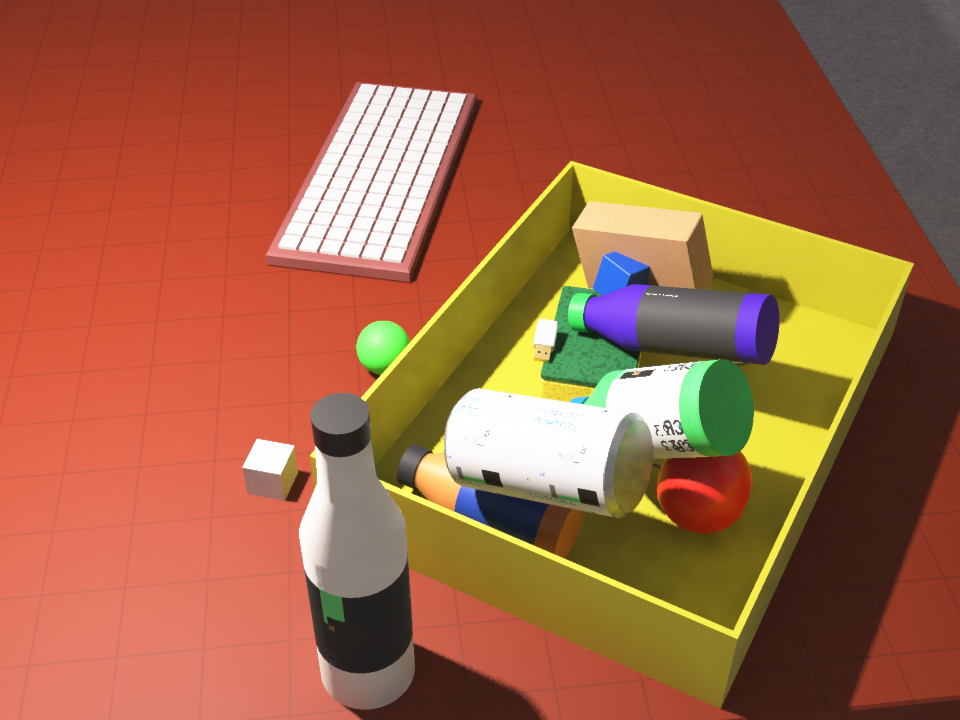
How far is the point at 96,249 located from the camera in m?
1.11

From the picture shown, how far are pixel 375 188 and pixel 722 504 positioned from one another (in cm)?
48.9

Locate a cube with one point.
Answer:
(270,469)

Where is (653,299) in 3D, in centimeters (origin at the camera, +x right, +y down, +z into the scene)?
(12.8, -4.5, 91.3)

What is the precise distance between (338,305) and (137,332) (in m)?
0.17

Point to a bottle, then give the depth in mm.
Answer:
(682, 321), 895 mm

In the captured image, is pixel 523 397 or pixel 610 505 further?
pixel 523 397

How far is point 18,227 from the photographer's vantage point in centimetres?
113.4

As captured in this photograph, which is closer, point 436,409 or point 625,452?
point 625,452

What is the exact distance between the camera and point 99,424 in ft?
3.11

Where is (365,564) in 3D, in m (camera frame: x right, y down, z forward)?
(-0.062, 0.111, 0.672)

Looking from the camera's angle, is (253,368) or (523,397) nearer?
(523,397)

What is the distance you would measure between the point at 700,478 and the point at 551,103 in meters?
0.59

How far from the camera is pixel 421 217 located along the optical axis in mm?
1121

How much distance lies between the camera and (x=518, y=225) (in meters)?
1.01

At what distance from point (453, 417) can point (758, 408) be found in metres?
0.28

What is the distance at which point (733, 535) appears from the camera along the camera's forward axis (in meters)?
0.86

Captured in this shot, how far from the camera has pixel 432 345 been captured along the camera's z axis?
3.059 ft

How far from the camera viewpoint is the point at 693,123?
1.26 m
